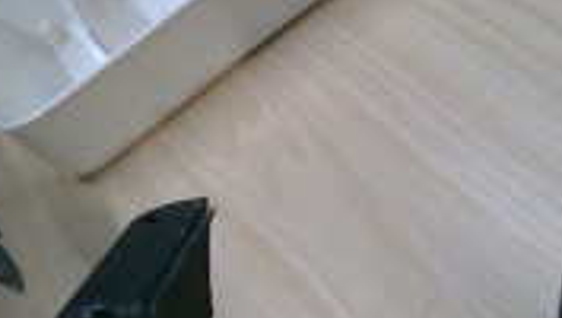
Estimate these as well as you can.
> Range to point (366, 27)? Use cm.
Around 32.9 cm.
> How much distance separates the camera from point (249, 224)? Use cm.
I'd estimate 28.4 cm.
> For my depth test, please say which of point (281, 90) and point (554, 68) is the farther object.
That's point (281, 90).
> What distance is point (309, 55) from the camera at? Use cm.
About 33.3 cm from the camera.
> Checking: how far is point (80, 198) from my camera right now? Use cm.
Point (80, 198) sits about 34.1 cm away.
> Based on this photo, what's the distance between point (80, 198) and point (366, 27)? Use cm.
My estimate is 16.0 cm.
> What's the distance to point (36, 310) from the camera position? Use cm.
Approximately 30.6 cm.
